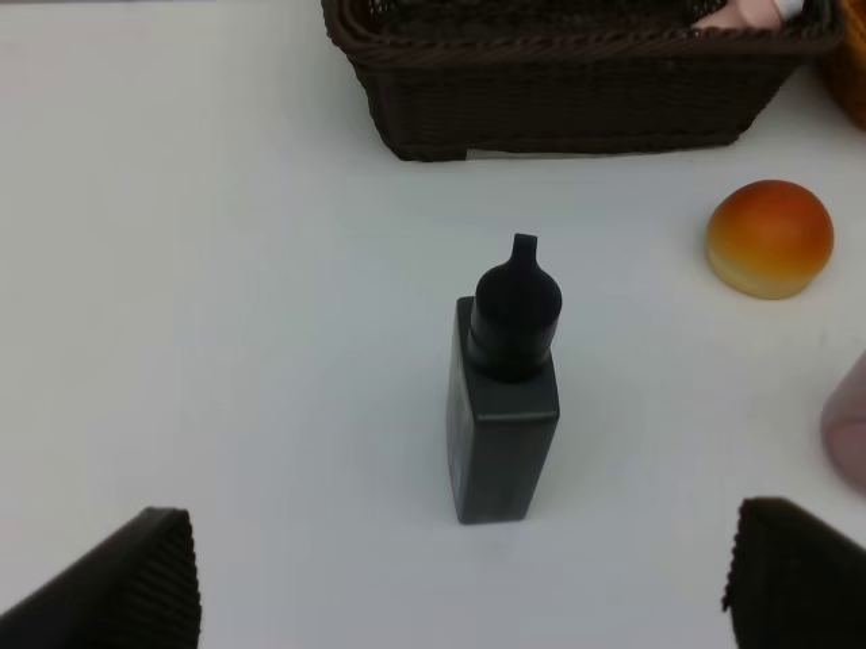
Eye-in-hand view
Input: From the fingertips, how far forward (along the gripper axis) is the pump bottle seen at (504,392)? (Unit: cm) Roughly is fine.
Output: 15
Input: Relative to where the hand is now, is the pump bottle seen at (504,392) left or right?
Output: right
